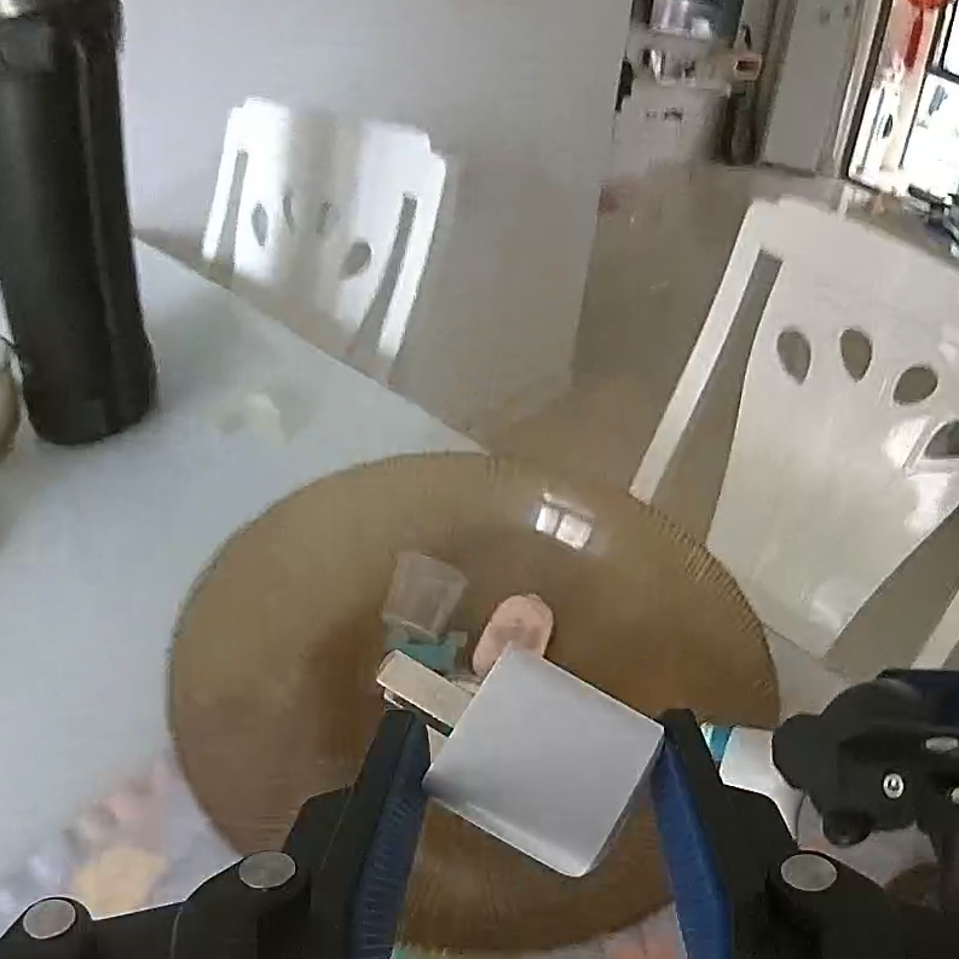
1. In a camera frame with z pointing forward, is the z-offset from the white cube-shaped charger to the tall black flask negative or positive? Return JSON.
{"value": "positive"}
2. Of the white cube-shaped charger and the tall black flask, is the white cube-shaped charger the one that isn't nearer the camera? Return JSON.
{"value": "no"}
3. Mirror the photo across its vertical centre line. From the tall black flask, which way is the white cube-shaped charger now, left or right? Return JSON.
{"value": "left"}
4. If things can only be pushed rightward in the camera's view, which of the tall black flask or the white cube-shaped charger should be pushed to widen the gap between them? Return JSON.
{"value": "the white cube-shaped charger"}
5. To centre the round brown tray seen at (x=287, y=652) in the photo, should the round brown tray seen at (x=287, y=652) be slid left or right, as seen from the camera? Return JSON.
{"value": "right"}
